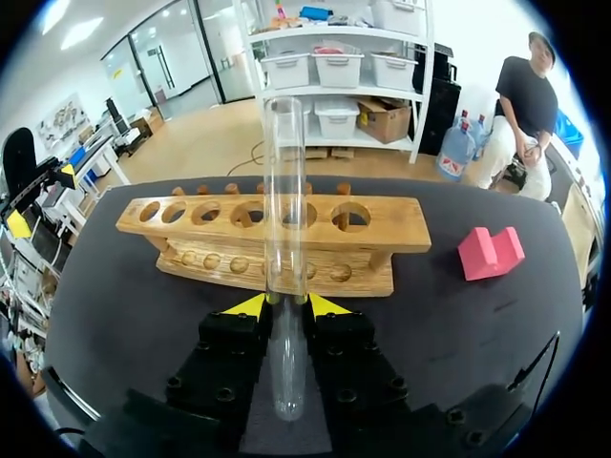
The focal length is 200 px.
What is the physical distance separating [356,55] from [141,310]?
4.331 ft

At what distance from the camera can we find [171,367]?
12.8cm

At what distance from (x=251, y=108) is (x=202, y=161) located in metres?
1.266

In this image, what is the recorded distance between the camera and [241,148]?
180.9 centimetres

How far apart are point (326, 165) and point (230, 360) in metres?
1.500

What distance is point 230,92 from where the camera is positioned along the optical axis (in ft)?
9.111

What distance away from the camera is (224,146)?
1.895 meters

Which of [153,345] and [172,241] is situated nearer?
[153,345]

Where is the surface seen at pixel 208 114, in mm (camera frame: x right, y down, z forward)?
(-1344, -1722, 2671)

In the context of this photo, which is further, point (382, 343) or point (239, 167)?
point (239, 167)

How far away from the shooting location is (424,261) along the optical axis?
16.6 cm

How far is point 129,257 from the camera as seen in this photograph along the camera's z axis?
212 millimetres

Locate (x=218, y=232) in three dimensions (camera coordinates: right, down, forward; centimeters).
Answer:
(-4.3, 0.6, 11.1)

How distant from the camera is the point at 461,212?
0.634 ft

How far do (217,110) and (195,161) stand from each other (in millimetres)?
1487

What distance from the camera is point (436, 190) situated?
0.221 metres

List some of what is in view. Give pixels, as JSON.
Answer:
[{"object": "red notched block", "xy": [489, 252]}, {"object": "clear glass test tube", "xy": [284, 219]}]

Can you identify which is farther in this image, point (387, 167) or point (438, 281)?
point (387, 167)
